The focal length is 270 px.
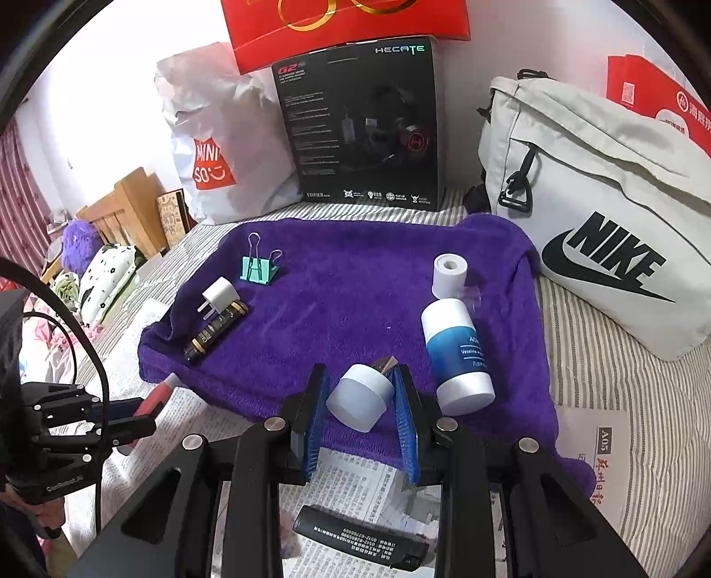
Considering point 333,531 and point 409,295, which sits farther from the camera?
point 409,295

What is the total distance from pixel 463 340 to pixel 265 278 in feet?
0.685

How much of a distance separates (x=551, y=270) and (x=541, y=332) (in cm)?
9.7

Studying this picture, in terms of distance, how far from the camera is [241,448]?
0.064m

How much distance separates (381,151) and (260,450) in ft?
1.125

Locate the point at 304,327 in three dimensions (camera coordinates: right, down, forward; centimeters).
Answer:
(-4.9, 2.2, 23.4)

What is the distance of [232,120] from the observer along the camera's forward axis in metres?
0.269

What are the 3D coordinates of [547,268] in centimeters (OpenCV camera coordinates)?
(18.2, -3.4, 22.1)

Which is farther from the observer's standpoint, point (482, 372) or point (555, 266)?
point (555, 266)

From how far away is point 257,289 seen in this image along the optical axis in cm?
27.8

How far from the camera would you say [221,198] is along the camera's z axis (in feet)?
1.187

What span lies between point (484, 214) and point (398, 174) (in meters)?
0.132

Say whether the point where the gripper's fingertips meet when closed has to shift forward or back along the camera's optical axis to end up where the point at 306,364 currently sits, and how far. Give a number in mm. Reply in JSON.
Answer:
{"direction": "forward", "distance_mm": 79}

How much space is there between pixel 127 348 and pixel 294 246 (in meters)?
0.258

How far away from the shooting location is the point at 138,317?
0.286 metres

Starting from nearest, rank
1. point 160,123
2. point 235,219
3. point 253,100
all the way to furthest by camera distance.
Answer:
point 253,100
point 235,219
point 160,123

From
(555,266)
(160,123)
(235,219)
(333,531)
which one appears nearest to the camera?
(333,531)

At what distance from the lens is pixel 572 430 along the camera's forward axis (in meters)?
0.134

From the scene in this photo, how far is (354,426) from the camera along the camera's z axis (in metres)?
0.110

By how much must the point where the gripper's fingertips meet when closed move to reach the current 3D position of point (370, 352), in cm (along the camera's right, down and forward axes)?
(0.6, 0.2, 7.9)

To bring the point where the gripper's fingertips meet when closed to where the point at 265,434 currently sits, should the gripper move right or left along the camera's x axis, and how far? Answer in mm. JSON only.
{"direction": "left", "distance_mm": 30}

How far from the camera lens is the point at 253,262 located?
28.3 cm

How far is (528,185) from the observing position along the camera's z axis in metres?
0.196

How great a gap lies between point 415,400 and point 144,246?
1.139m

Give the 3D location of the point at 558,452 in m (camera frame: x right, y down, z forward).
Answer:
(0.132, 0.100, 0.127)

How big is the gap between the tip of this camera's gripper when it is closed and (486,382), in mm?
75

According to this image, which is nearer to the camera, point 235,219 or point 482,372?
point 482,372
